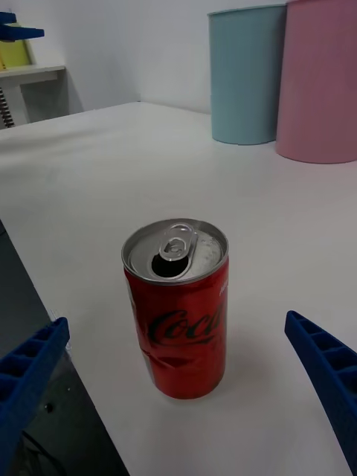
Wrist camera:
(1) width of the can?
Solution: For the can, the width is 1.9 inches.
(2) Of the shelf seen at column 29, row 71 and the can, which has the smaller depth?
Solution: From the camera's viewpoint, the closer of the shelf and the can is the can.
